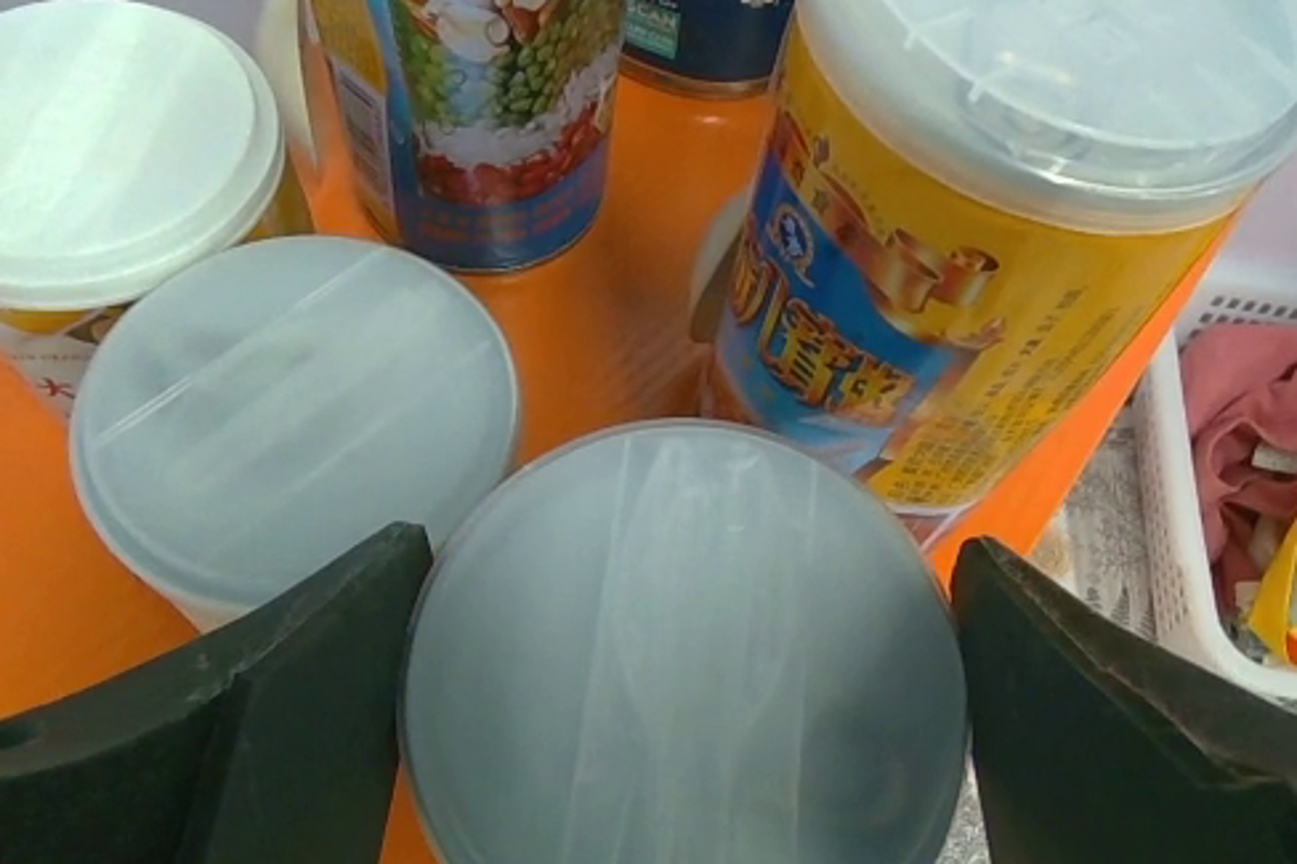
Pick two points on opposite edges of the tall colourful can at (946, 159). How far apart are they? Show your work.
Real size ≈ 5.7 cm
Edge pixels: (776, 120), (1224, 223)
Apparent size = √((1224 - 776)² + (223 - 120)²) = 460 px
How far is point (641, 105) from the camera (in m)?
0.299
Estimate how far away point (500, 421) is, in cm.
16.8
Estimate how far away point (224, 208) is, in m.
0.175
